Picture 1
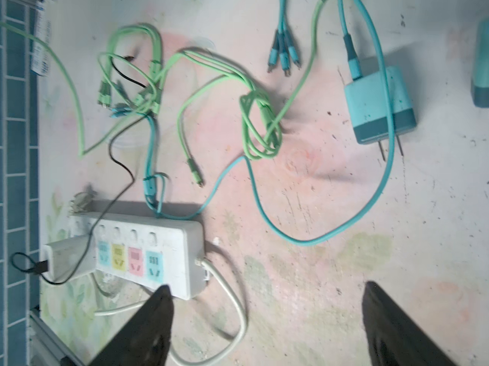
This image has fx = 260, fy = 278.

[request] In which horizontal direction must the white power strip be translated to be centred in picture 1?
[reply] right
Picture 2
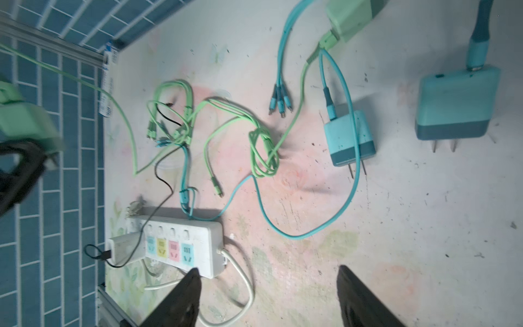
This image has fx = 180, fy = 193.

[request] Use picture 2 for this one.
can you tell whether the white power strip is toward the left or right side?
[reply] left
